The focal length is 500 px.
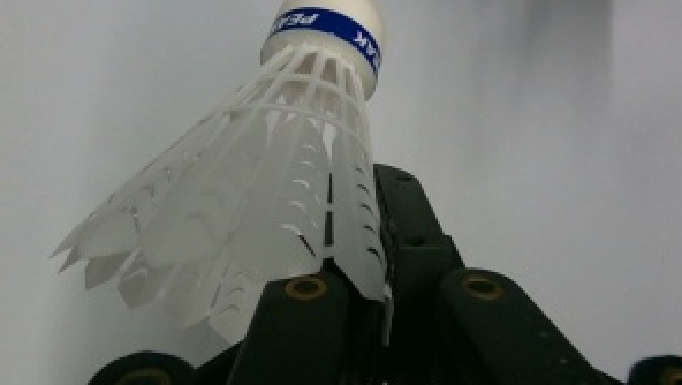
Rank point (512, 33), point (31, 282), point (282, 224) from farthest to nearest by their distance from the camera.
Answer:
point (512, 33) → point (31, 282) → point (282, 224)

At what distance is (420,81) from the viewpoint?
0.231 metres

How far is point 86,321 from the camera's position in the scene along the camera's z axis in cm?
20.9

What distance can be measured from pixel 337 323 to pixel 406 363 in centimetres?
2.0

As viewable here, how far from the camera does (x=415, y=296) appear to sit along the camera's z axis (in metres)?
0.079

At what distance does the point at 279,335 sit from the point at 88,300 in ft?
0.594

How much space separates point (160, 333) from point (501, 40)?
0.660ft

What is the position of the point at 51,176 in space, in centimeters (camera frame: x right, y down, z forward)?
(-13.2, -0.7, 22.1)

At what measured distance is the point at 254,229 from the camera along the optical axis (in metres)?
0.080

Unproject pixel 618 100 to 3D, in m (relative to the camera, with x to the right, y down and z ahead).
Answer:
(0.125, -0.042, 0.231)

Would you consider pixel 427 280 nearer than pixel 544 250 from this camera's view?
Yes

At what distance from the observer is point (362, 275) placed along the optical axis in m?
0.082

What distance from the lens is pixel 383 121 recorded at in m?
0.227

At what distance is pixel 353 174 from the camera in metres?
0.089

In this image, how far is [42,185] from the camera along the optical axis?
22.0 cm

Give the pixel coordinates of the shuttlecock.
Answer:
(291,180)

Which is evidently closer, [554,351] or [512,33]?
[554,351]
